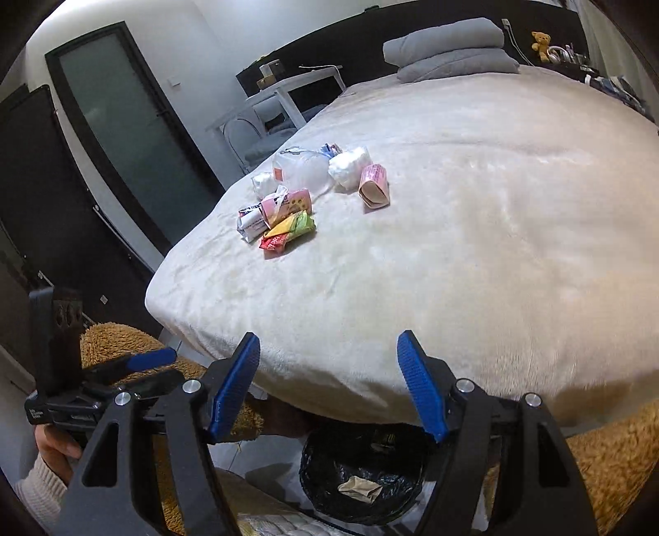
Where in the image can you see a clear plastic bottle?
[303, 167]

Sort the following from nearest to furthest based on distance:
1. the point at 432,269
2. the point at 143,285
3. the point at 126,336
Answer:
the point at 432,269, the point at 126,336, the point at 143,285

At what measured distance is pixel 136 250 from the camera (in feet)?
3.88

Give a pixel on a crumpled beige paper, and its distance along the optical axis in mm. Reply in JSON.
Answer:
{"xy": [361, 489], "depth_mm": 395}

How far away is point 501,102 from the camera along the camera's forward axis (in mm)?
365

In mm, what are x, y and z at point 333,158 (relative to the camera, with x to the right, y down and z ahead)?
(9, -159, 324)

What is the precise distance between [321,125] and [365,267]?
2.280ft

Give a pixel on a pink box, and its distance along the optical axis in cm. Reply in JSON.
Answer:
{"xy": [373, 186], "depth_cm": 26.1}

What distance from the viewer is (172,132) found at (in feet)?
4.31

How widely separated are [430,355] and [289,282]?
0.15 m

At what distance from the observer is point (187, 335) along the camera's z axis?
0.994 feet

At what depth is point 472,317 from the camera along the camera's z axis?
15.8 centimetres

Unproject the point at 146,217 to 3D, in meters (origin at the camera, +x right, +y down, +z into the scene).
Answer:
(-1.099, -0.343, 1.229)

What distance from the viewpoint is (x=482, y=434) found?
0.05m

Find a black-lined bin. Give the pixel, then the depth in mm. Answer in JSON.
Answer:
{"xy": [317, 466], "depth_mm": 422}

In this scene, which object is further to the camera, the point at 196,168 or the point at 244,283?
the point at 196,168

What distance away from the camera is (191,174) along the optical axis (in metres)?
1.51

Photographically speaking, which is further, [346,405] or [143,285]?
[143,285]

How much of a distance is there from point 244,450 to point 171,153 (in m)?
1.74

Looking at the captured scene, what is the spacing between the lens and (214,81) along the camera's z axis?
59.96 inches

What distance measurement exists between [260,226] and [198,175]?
1.61 metres
